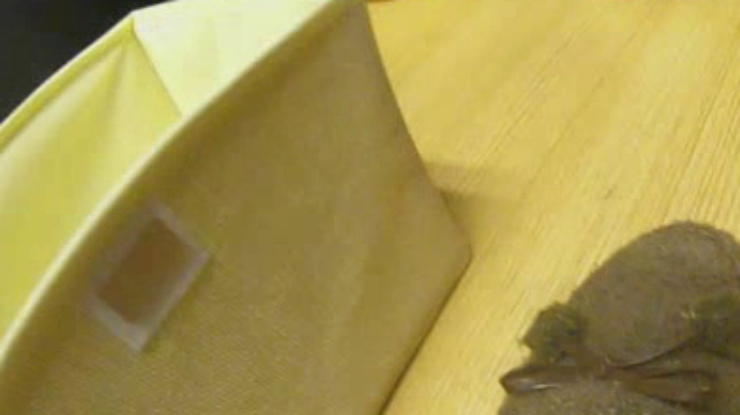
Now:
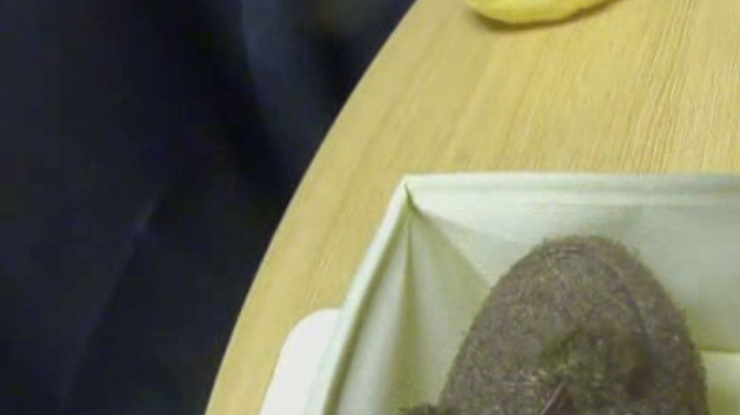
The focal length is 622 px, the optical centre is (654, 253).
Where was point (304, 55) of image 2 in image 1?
hidden
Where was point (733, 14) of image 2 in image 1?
out of view
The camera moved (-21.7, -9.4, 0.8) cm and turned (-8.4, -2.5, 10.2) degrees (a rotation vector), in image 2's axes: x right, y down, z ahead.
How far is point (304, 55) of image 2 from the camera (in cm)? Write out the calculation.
Same point in image 1: hidden, so can't triangulate
Estimated depth ≈ 76.4 cm
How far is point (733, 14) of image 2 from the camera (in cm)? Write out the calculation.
Same point in image 1: out of view, so can't triangulate
Estimated depth ≈ 47.5 cm
